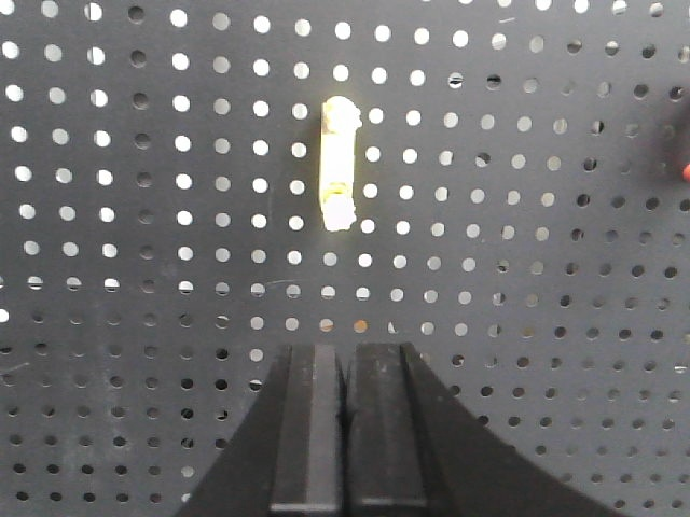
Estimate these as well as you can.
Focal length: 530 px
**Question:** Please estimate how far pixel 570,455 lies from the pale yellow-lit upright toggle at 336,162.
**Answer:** Taking depth into account, pixel 570,455 and the pale yellow-lit upright toggle at 336,162 are 19.4 cm apart.

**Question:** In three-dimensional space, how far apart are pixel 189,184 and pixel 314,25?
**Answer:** The Euclidean distance from pixel 189,184 to pixel 314,25 measures 8.3 cm.

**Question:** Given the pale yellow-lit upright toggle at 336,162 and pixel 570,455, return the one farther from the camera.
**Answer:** As for the pale yellow-lit upright toggle at 336,162 and pixel 570,455, the farther away is pixel 570,455.

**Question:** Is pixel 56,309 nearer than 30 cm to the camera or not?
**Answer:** Yes.

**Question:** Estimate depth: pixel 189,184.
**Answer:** In this image, the depth of pixel 189,184 is roughly 22.7 cm.

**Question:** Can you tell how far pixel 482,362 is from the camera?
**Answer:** Pixel 482,362 lies at roughly 25.7 cm from the camera.

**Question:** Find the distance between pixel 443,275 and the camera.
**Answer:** The estimated depth of pixel 443,275 from the camera is 24.5 cm.

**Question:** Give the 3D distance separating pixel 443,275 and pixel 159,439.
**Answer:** The distance of pixel 443,275 from pixel 159,439 is about 15.8 cm.

